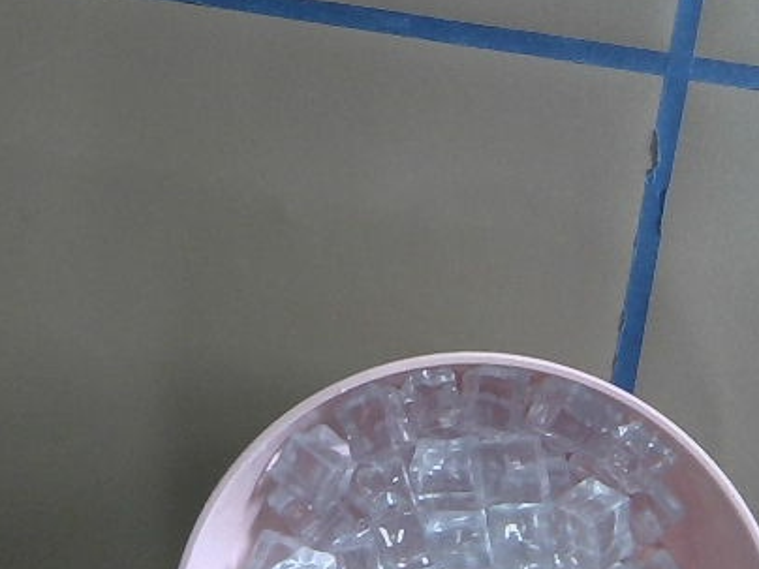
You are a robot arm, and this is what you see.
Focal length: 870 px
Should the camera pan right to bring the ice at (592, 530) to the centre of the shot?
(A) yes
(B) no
(A)
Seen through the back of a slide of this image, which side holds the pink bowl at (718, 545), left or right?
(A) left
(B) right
(A)
